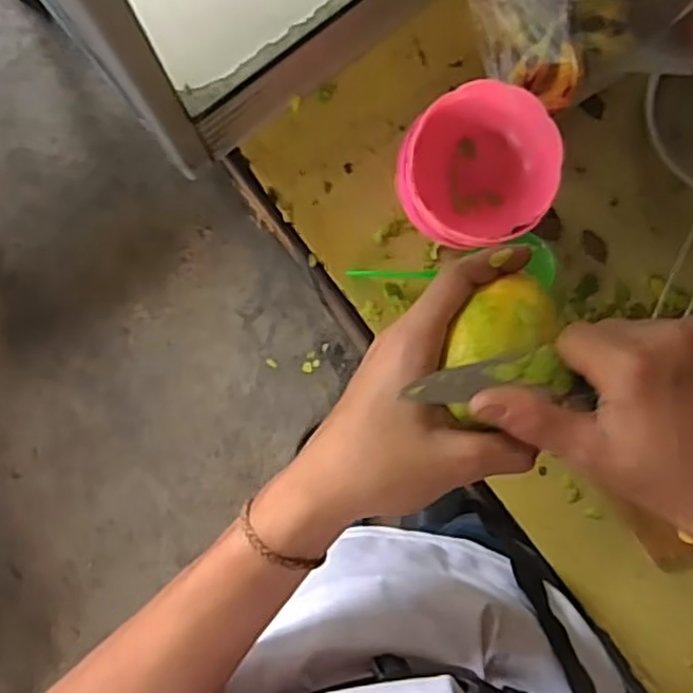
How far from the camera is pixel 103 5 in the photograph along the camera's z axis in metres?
0.411

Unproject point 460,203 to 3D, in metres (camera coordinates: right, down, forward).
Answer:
(0.112, -0.139, 0.676)

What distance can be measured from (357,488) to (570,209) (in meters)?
0.508

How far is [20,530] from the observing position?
1464 millimetres

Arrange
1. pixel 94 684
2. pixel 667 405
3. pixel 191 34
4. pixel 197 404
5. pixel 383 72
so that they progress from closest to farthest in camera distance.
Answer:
pixel 667 405 → pixel 94 684 → pixel 191 34 → pixel 383 72 → pixel 197 404

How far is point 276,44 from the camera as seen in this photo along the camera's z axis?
0.622 m

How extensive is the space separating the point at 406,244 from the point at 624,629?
1.450ft

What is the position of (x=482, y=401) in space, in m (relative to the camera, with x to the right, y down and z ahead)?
(0.060, 0.024, 0.299)

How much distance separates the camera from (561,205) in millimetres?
709

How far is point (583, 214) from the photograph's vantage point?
0.716 meters

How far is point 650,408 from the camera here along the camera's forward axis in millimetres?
278

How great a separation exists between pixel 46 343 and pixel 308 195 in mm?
1032

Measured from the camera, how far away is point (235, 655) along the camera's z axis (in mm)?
324

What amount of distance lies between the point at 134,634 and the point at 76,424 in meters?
1.262

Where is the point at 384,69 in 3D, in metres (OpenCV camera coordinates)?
(0.041, -0.282, 0.718)

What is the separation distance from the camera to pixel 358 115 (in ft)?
2.360

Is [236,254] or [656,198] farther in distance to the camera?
[236,254]

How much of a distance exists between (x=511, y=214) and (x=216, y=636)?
18.38 inches

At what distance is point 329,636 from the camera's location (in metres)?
0.377

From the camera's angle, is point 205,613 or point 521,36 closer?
point 205,613

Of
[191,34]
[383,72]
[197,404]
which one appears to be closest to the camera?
[191,34]

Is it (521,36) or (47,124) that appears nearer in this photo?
(521,36)

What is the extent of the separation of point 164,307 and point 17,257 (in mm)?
333
